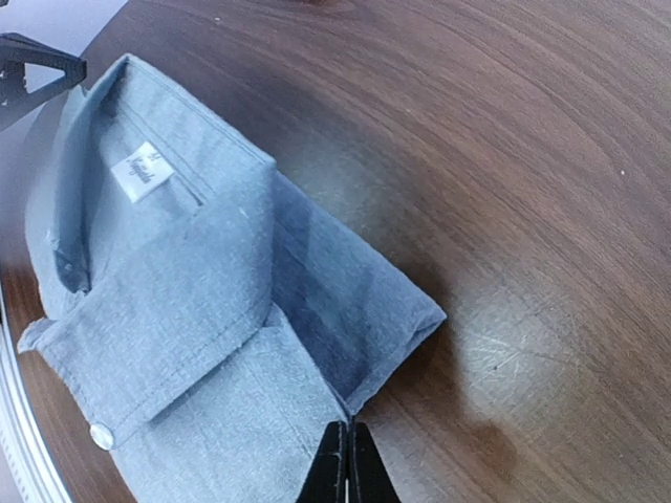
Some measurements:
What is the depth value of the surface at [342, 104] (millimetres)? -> 198 mm
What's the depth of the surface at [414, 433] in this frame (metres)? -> 0.145 m
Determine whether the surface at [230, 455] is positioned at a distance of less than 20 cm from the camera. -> Yes
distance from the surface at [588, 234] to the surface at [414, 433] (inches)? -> 4.9 in
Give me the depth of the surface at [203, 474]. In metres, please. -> 0.117 m
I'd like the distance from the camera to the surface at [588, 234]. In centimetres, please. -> 14.0 cm
